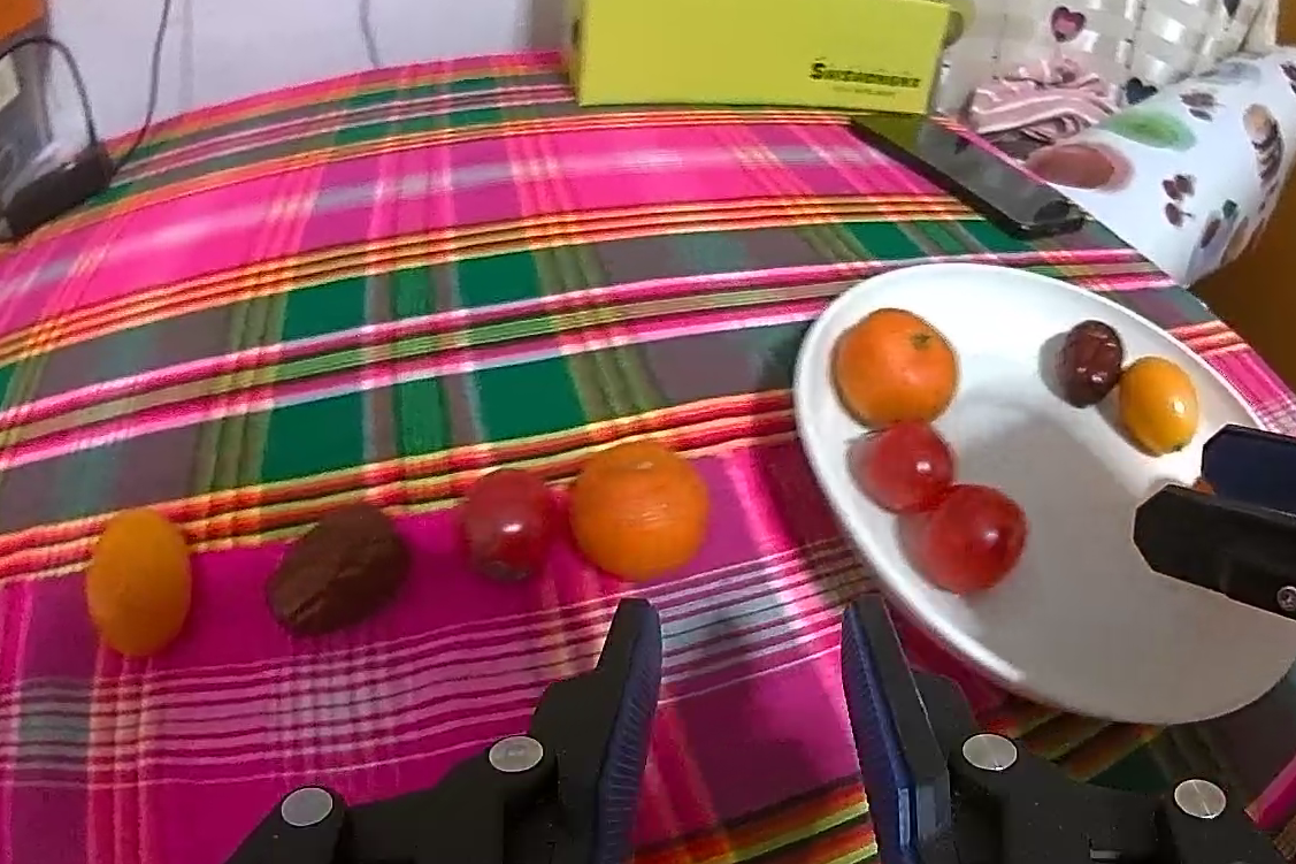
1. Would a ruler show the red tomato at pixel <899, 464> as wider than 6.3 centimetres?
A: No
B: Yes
A
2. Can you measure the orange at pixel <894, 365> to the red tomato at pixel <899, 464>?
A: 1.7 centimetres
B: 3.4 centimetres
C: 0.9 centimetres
B
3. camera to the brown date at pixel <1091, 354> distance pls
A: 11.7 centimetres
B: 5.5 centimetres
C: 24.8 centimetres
C
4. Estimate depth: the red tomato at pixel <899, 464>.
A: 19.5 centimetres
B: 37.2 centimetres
A
